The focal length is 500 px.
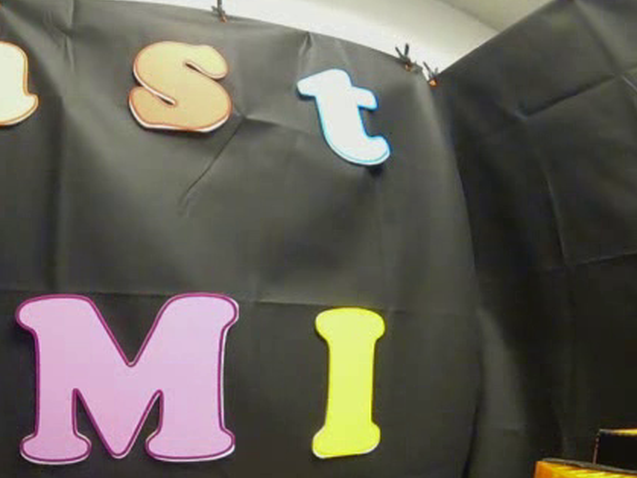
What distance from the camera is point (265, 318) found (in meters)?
0.836

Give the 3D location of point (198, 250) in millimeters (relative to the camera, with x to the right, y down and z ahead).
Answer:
(-205, 22, 814)

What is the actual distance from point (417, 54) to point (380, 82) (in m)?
0.260

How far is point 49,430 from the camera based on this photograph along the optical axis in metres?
0.610

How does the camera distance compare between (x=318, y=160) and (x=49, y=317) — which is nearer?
(x=49, y=317)

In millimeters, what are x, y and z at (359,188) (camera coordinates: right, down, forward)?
(91, -119, 1018)

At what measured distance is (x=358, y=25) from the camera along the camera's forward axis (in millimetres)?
1232

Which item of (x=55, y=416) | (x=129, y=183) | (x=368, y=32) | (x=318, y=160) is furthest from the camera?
(x=368, y=32)

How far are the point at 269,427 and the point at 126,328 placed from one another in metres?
0.320

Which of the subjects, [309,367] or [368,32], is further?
[368,32]

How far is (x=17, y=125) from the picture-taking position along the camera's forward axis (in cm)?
72.6

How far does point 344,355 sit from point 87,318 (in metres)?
0.473

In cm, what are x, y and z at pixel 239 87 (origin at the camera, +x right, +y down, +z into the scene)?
(-13.2, -35.3, 96.4)

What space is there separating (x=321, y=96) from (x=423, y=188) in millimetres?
309

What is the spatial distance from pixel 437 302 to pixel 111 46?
2.890 feet

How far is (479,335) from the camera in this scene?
3.548ft

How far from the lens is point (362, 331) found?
92.7cm

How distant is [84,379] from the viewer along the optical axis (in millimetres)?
660

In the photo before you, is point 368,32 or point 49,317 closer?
point 49,317

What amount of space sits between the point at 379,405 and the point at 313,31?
0.964 m

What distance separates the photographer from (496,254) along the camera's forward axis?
42.88 inches

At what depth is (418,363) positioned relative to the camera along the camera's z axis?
97.9 cm

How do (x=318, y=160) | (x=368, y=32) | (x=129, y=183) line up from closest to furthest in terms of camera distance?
(x=129, y=183)
(x=318, y=160)
(x=368, y=32)
